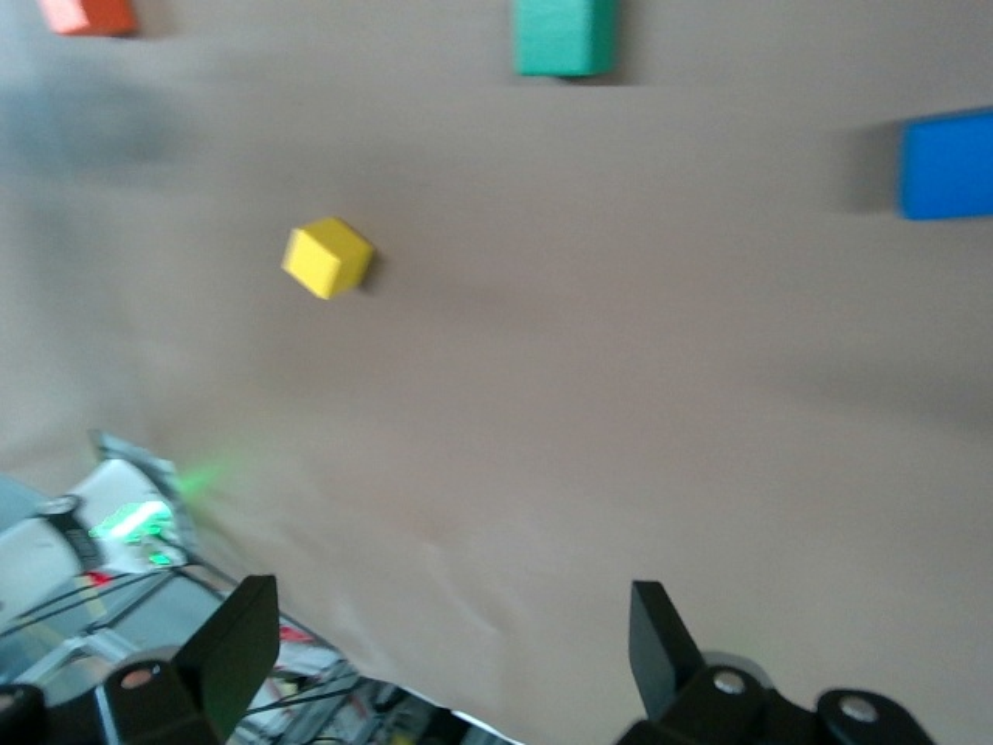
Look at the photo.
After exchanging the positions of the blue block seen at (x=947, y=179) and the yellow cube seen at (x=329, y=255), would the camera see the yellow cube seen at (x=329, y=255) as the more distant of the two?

No.

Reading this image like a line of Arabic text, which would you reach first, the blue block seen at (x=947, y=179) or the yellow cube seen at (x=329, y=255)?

The blue block.

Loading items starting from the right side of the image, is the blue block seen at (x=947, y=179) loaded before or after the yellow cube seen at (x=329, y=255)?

Before.

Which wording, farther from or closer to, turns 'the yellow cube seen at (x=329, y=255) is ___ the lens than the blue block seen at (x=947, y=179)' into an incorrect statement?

Closer to.

